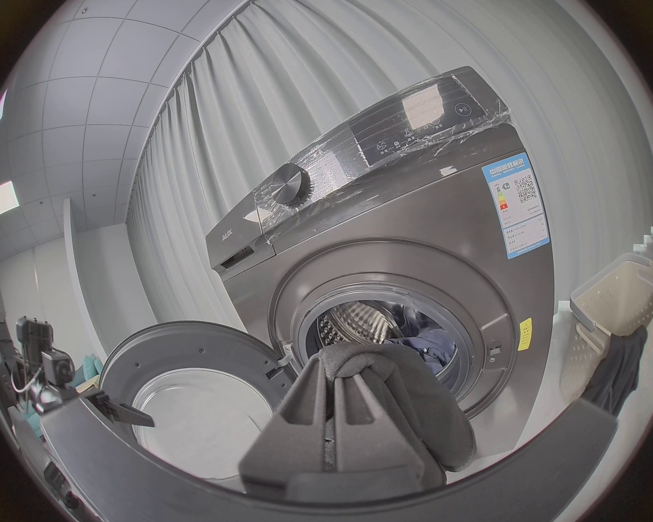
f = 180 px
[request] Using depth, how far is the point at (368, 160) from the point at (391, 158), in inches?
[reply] 1.0 inches
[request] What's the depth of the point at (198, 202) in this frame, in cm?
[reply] 111.4 centimeters
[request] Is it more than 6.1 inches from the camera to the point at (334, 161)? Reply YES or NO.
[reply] YES
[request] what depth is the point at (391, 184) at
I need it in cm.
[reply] 19.0 centimeters
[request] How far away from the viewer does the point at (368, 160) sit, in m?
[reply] 0.188 meters
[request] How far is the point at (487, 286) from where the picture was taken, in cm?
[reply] 17.7 centimeters
